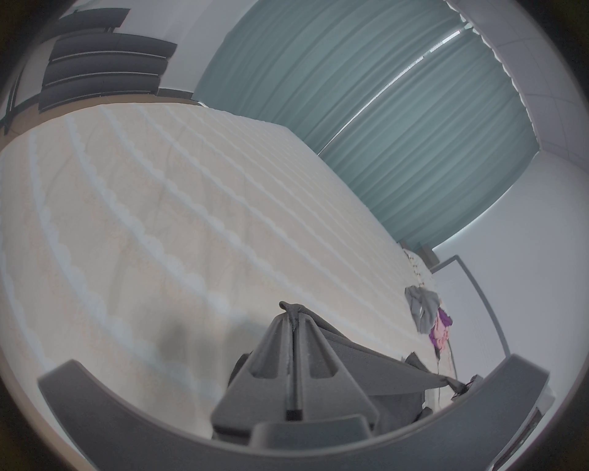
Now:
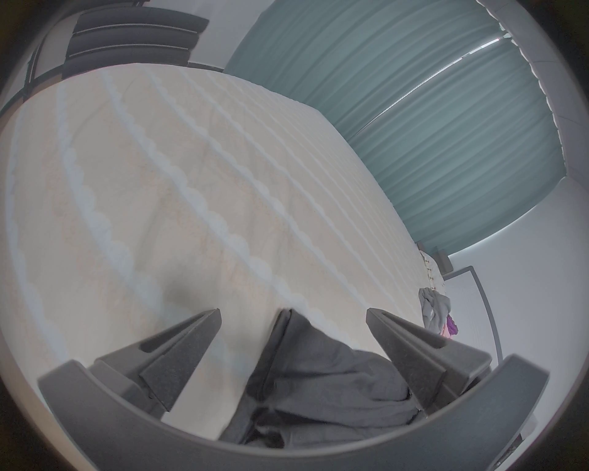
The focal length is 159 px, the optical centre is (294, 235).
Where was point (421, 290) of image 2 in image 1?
[406, 289]
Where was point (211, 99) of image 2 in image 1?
[169, 136]
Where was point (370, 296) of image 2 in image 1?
[344, 308]
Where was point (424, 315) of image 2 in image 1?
[413, 314]
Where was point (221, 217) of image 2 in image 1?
[178, 258]
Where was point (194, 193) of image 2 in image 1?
[152, 239]
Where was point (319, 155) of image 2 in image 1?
[283, 175]
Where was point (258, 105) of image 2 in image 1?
[218, 134]
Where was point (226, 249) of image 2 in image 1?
[184, 288]
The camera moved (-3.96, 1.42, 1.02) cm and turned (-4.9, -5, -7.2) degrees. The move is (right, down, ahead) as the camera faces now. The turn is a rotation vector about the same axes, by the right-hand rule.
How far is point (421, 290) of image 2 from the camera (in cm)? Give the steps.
Match in image 1: (406, 289)
Lens distortion: too large to triangulate
Depth by eye: about 58.2 cm
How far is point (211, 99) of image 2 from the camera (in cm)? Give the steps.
Match in image 1: (169, 136)
Lens distortion: too large to triangulate
Depth by eye: about 20.9 cm
